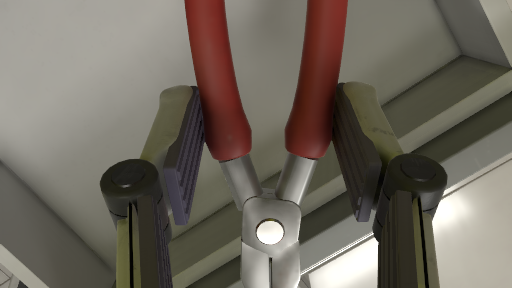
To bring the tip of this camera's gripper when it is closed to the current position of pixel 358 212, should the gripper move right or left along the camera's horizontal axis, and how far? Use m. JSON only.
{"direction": "right", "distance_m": 0.026}

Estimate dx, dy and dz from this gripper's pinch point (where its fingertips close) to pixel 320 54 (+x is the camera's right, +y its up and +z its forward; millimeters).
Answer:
(17, 26, -4)

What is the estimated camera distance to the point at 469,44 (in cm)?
26.0

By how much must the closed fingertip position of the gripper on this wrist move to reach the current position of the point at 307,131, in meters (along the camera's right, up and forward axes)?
(0.014, 0.001, 0.003)

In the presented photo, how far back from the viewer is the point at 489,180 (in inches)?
33.71

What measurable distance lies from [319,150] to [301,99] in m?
0.02

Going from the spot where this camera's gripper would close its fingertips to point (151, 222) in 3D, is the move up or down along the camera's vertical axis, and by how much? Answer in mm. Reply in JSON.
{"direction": "down", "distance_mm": 22}

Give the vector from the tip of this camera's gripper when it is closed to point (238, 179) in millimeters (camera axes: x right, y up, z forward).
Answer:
(-11, -17, 12)

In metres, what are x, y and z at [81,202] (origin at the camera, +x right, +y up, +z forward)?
(-0.143, -0.048, 0.323)

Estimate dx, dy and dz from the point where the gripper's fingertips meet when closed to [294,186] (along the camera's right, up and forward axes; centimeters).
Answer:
(1.0, -2.0, 1.3)

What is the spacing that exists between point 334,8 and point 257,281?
0.357 ft

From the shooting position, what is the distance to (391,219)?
3.66 inches

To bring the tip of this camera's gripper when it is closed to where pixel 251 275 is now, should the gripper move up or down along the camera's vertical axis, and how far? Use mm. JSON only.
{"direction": "down", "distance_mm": 57}

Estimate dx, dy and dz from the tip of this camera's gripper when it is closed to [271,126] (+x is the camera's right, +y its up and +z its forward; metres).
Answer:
(0.007, 0.010, 0.163)

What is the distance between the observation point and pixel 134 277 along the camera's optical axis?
79 millimetres

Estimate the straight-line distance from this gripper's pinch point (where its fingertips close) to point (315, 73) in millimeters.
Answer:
26

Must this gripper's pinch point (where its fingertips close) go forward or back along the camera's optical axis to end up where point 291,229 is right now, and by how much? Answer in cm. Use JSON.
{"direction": "forward", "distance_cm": 1.8}

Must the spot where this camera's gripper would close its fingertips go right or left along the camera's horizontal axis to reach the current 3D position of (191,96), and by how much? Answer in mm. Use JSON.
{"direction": "left", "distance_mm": 26}

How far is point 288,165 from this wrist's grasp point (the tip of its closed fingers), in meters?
0.02
